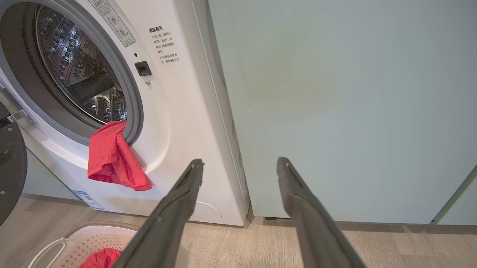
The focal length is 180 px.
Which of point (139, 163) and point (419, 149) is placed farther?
point (139, 163)

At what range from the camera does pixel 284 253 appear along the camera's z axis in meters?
0.474

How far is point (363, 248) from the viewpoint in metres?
0.453

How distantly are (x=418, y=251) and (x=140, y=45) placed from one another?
2.457ft

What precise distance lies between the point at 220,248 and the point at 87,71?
68.5 cm

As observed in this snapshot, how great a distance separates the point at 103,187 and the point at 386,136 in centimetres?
71.7

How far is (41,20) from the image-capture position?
14.23 inches

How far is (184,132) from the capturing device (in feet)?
1.112

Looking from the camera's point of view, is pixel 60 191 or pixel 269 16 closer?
pixel 269 16

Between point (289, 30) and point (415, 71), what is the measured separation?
17.1cm

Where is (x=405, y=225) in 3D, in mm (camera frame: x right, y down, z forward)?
(460, 250, 479)

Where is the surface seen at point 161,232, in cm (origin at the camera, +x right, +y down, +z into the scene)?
(-2.6, 3.3, 6.1)

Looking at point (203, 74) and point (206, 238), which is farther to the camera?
point (206, 238)

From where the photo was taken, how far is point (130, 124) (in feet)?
1.241

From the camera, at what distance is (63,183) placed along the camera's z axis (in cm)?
60.2

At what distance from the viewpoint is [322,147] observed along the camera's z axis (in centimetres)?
31.3

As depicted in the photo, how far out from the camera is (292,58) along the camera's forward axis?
23.7 cm
